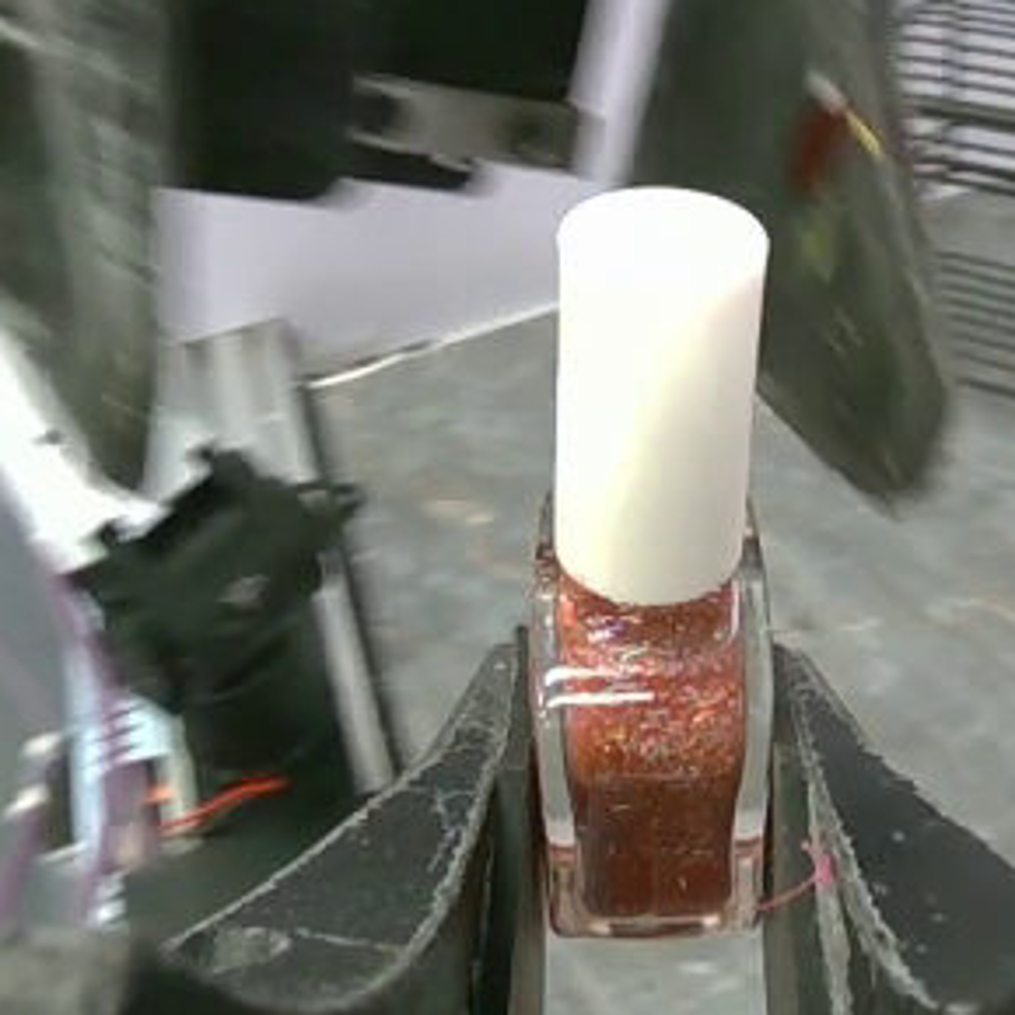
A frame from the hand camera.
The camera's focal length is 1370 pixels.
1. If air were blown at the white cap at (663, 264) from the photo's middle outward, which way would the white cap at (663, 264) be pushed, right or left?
right
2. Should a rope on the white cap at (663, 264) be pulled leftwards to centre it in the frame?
yes
